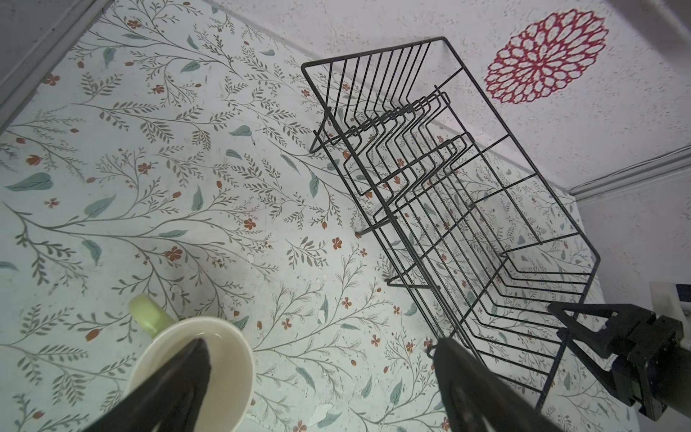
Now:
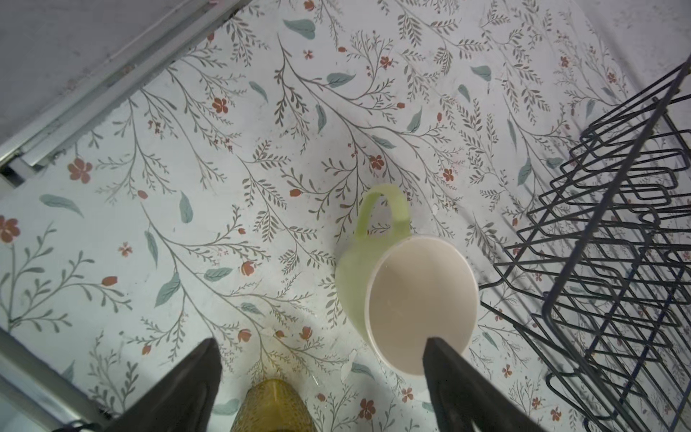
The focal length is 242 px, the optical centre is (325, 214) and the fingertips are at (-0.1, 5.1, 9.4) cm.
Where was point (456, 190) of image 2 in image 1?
[262, 231]
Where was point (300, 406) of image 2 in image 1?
out of view
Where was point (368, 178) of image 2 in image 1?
[171, 272]
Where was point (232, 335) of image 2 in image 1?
out of view
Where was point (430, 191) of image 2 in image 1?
[239, 246]
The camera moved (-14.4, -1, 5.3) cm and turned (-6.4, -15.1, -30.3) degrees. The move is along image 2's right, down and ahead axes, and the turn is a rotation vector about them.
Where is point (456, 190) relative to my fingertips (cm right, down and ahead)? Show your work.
In image 1: (262, 231)
Lens distortion: small
With the camera's turn undone = (262, 231) rotated by (6.4, 15.1, 30.3) degrees = (331, 188)
Parallax in x = 331 - 456 = -125 px
Pixels from centre = 331 - 325 = 6 px
Depth = (focal length * move right - pixels from centre * move ahead) / parallax = (242 * (-14.4) - 6 * 5.3) / (-125) = (-3484.8 - 31.8) / (-125) = -3516.6 / (-125) = 28.1 cm
Right of the camera ~ 15.3 cm
Down from the camera ~ -2.6 cm
From the fingertips = (right, down, depth) - fingertips = (15.3, -2.6, 28.1) - (-0.1, 5.1, 9.4) = (15.4, -7.7, 18.7) cm
Is that point where the fingertips would close? no
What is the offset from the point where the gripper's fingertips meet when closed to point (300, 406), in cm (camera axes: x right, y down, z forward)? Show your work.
In image 1: out of view, so can't triangulate
Depth by eye ~ 18.5 cm
Right of the camera ~ -1.9 cm
Down from the camera ~ 13.8 cm
From the fingertips = (right, down, depth) - fingertips = (-1.9, 13.8, 18.5) - (-0.1, 5.1, 9.4) = (-1.8, 8.7, 9.1) cm
Is that point where the fingertips would close? no
